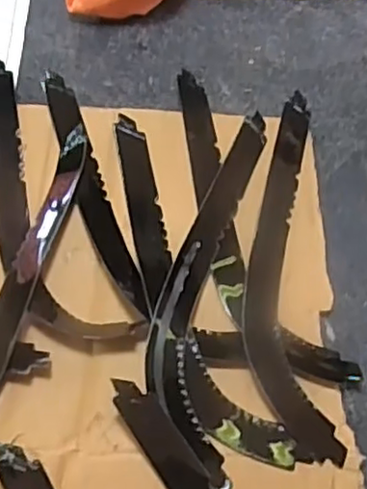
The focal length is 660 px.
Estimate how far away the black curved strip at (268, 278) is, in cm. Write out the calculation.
Opposite edges: (294, 91), (337, 465)
Actual size ~ 20.5 cm
Size in the image = sqrt((337 - 294)**2 + (465 - 91)**2) = 376 px
Distance = focal length * actual size / size in the image = 660 * 20.5 / 376 = 36.0 cm
